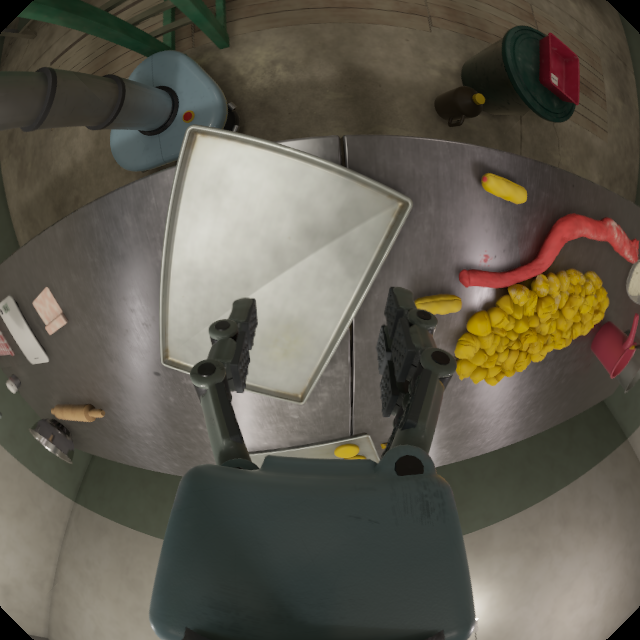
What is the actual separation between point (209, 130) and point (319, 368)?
1.275 ft

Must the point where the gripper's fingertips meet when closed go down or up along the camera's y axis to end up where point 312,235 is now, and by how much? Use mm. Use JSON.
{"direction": "up", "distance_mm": 107}

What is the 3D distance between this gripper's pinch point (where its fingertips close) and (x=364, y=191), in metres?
0.214

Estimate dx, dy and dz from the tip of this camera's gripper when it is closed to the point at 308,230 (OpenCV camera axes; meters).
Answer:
(-0.014, -0.112, 0.164)

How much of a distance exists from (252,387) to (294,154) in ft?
1.286

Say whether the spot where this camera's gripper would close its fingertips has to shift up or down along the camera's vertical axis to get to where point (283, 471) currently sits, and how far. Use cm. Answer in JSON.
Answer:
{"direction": "down", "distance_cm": 3.5}

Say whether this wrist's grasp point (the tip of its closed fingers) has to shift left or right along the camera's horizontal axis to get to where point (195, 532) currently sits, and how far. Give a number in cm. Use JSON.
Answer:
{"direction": "left", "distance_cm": 2.5}

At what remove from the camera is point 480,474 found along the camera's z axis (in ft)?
4.319

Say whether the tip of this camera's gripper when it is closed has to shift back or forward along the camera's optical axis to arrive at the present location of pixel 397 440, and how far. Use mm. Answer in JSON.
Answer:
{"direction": "back", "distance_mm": 78}

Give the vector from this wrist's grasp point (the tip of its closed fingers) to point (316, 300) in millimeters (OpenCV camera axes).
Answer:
(-5, -29, 222)

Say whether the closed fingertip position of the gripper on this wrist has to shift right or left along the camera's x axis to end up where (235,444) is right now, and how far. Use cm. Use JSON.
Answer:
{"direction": "left", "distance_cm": 2.7}

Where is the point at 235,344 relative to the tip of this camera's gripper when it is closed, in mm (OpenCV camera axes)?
(-37, 10, -36)

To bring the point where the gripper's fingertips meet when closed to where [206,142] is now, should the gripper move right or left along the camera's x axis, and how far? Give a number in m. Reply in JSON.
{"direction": "left", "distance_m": 0.135}

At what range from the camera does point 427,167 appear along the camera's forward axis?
0.868 ft

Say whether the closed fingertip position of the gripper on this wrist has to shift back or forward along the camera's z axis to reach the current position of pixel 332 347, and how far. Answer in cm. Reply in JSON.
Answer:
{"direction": "forward", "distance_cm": 26.1}

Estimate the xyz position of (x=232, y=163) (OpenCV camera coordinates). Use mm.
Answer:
(-104, -185, 256)

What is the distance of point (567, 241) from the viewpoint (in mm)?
283

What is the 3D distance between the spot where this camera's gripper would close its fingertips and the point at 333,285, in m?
0.216

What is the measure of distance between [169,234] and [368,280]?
0.277m

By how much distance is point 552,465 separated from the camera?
1162mm
